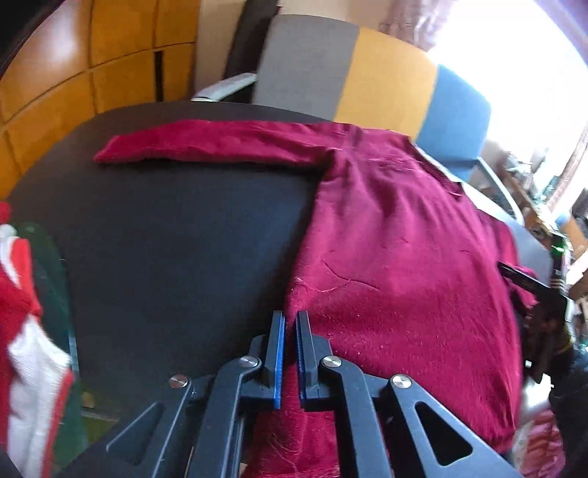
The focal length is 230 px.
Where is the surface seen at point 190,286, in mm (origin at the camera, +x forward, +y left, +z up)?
(173, 81, -25)

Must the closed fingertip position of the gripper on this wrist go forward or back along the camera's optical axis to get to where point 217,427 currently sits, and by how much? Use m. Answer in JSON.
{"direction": "back", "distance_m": 0.083}

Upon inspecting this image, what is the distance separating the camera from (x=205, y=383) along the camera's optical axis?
0.235 ft

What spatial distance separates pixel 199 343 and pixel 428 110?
3.887 feet

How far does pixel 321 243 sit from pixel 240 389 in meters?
0.147

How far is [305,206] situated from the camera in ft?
0.799

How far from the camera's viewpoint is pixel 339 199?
0.236 meters

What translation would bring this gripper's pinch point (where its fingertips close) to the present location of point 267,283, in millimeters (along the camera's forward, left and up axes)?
(53, 18, 13)

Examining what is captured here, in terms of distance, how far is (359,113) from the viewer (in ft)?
2.681

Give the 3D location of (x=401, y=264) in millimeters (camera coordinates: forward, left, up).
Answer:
(192, -104, -8)

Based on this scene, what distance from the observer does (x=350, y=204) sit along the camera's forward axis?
0.764ft

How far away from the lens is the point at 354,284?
171 millimetres

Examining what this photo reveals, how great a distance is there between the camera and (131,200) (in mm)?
215

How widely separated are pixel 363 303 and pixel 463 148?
1220mm

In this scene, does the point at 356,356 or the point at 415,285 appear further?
the point at 415,285

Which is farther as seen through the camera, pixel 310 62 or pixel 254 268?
pixel 310 62

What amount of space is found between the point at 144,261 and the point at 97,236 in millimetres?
78

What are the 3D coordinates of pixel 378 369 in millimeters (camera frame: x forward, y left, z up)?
(133, -61, -78)

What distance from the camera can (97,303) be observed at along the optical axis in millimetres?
141

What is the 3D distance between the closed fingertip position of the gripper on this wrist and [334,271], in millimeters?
64

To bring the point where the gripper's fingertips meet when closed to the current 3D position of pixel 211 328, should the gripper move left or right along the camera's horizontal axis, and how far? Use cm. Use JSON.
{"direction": "left", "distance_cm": 5.8}

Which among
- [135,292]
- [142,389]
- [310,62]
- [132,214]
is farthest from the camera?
[310,62]

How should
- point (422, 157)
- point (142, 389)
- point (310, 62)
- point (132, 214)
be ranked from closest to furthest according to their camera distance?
point (142, 389) → point (132, 214) → point (422, 157) → point (310, 62)

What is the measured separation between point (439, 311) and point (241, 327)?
0.173 m

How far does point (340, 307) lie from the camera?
0.157 meters

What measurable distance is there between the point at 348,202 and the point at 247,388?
0.211 m

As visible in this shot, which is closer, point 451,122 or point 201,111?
point 201,111
